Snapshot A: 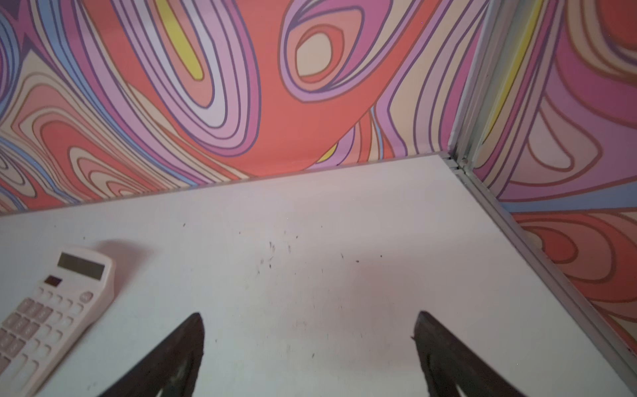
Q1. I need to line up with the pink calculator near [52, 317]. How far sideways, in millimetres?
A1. 304mm left

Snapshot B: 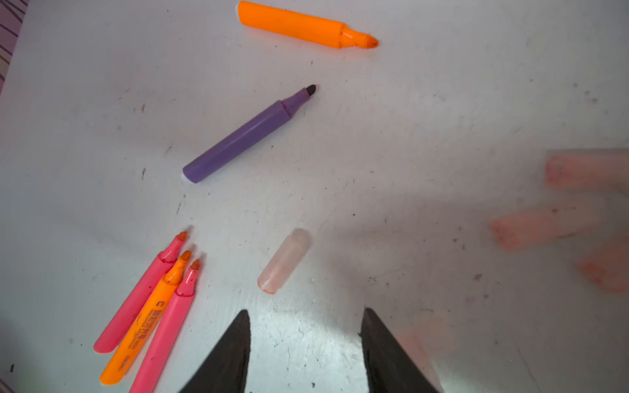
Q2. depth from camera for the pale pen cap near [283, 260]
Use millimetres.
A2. approximately 154mm

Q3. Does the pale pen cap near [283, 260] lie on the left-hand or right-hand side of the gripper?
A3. left

